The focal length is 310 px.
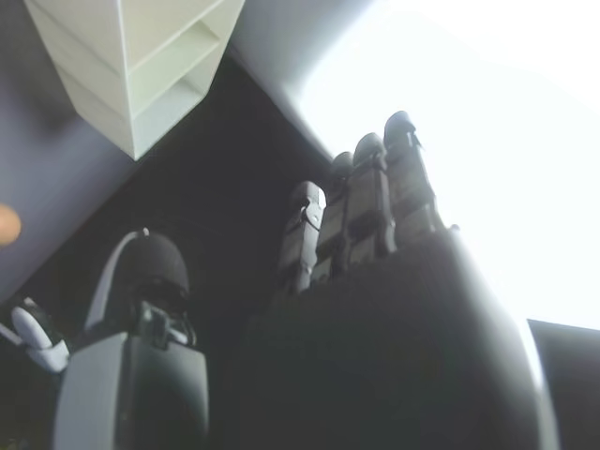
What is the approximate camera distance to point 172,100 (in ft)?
1.31

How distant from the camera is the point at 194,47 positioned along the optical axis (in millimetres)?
306

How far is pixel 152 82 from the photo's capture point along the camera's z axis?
285 millimetres

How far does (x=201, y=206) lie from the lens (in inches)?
33.19
